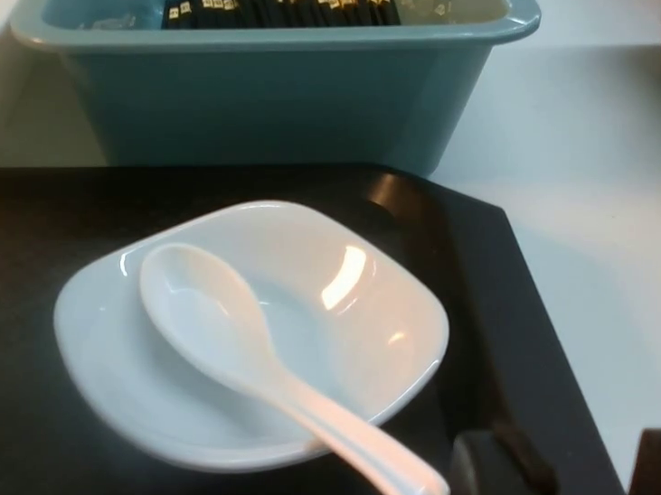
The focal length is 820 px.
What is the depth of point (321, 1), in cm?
56.6
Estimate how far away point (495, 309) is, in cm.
28.9
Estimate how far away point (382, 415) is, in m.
0.249
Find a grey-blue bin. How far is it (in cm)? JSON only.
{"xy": [272, 95], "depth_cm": 36.2}
